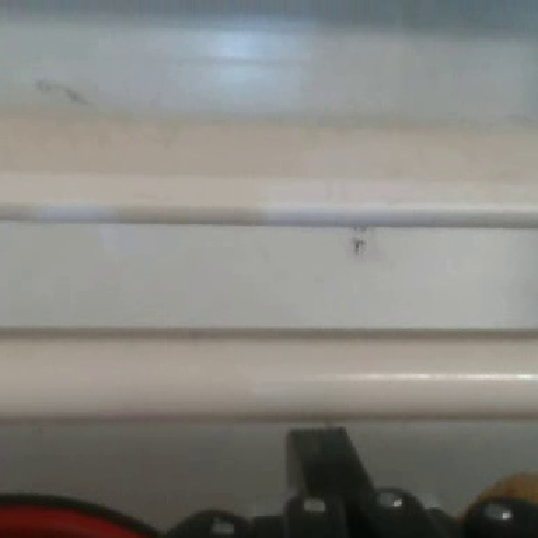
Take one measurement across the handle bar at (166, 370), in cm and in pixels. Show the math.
Real span ≈ 1.5 cm
Opposite edges: (166, 339), (166, 416)
Span in pixels = 416 − 339 = 77 px
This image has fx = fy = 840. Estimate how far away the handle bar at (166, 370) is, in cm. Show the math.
Depth = focal length × real span ÷ span in pixels = 840 × 1.5 ÷ 77 = 16.4 cm
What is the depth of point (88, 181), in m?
0.15
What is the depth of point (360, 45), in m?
0.35
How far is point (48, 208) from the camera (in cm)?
15.2
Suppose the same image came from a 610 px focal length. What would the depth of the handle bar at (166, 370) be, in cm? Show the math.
Depth = focal length × real span ÷ span in pixels = 610 × 1.5 ÷ 77 = 11.9 cm
